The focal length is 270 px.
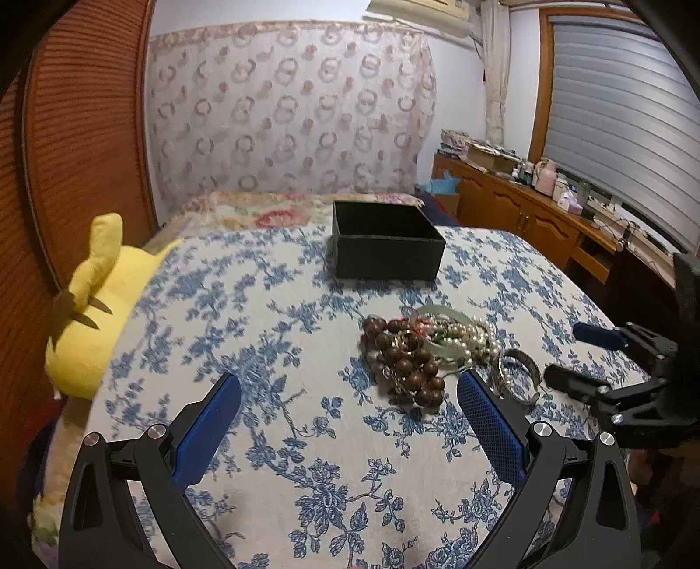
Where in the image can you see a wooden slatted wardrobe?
(78,145)

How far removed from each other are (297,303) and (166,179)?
220.0 centimetres

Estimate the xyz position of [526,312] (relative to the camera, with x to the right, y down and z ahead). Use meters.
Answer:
(0.228, 0.019, 0.293)

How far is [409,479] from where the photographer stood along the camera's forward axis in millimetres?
145

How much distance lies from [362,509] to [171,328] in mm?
238

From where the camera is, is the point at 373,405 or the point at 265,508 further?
the point at 373,405

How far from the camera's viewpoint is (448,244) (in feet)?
1.390

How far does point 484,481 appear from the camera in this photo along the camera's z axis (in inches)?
5.49

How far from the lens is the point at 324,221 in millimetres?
1165

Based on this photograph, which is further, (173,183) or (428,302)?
(173,183)

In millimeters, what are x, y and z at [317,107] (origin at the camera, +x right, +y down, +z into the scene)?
(-245, -1436, 1660)

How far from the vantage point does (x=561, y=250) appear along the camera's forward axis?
3.555 ft

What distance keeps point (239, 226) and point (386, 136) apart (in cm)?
151.6

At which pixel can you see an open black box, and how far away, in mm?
(385,244), 292 mm

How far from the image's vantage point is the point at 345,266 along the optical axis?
0.305 meters

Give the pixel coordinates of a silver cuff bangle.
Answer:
(518,376)

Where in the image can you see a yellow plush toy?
(94,306)

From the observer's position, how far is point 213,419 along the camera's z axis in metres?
0.080

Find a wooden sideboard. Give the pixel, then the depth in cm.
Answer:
(533,223), 124.4 cm

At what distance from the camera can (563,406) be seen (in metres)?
0.183

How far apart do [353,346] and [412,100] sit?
226.5cm

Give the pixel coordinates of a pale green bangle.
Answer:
(442,332)

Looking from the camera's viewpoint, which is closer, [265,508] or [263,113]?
[265,508]
